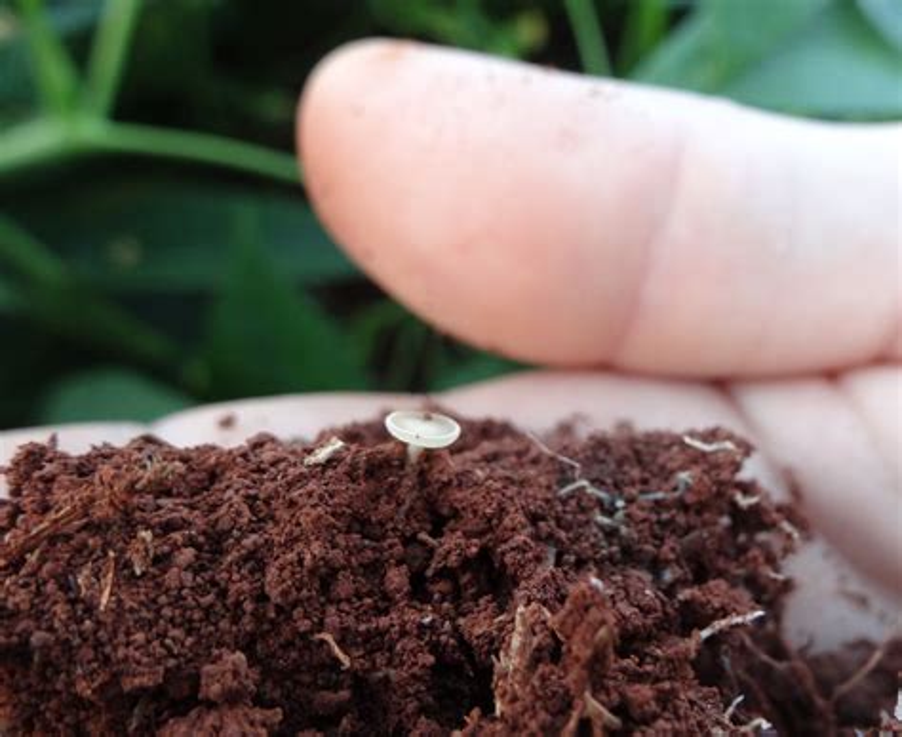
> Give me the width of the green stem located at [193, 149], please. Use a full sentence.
A gripper closing on the green stem located at [193, 149] needs an opening of about 0.3 centimeters.
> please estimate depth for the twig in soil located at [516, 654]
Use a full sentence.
Looking through the camera, the twig in soil located at [516, 654] is about 9.7 centimeters away.
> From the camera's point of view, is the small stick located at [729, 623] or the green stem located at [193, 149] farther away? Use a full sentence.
Of the green stem located at [193, 149] and the small stick located at [729, 623], the more distant from the viewpoint is the green stem.
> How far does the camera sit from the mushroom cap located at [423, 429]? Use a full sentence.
The mushroom cap located at [423, 429] sits 10.6 centimeters from the camera.
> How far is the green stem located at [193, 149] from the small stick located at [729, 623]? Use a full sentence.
The green stem located at [193, 149] and the small stick located at [729, 623] are 10.8 centimeters apart.
